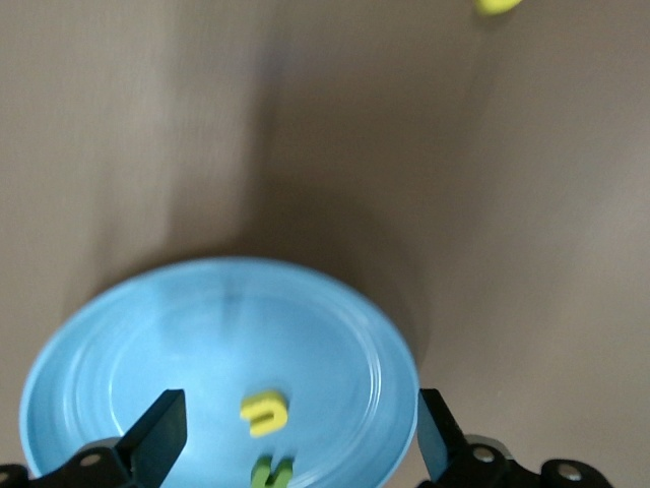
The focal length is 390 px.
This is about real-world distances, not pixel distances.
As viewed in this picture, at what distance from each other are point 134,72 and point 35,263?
9.9 cm

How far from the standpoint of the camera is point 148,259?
0.612 ft

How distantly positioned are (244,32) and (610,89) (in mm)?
175

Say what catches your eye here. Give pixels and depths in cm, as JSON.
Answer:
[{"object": "blue plate", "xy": [152, 336], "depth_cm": 19.3}]

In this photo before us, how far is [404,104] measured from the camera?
0.178 m

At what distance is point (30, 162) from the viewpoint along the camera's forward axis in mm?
163

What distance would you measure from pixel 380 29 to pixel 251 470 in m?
0.250

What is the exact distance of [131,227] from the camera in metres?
0.179

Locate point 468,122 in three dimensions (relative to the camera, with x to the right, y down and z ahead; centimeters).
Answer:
(6.7, -6.0, 18.6)

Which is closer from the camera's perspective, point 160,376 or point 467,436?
point 160,376

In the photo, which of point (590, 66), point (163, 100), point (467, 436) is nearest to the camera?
point (163, 100)

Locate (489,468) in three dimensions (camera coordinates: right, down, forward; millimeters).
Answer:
(41, 55, 98)

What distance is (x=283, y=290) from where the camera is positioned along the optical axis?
0.192 m

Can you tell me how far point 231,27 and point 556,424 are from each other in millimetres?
315

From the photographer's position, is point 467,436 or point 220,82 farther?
point 467,436

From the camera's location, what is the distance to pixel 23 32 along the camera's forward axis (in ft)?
0.482

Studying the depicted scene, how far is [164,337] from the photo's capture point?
0.641ft

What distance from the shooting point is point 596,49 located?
18.2 cm
